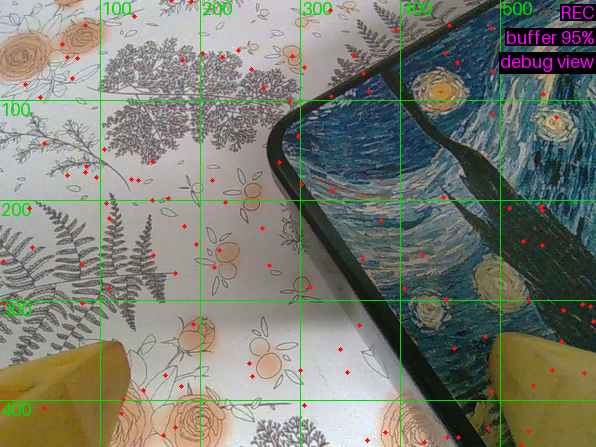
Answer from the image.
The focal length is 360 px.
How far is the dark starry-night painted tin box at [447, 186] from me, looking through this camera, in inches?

4.8 in

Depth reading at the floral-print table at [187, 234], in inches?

7.8 in

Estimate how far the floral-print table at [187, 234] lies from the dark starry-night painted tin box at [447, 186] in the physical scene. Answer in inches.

5.3 in

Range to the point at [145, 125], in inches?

8.6 in

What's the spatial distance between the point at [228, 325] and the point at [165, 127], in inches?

4.9 in

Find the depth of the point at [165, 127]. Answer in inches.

8.6 in

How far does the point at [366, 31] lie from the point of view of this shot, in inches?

9.1 in

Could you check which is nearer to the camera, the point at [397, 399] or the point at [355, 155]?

the point at [355, 155]

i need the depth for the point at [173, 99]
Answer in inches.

8.8 in

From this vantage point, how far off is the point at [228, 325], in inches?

7.2 in

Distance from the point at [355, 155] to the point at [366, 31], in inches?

5.8 in

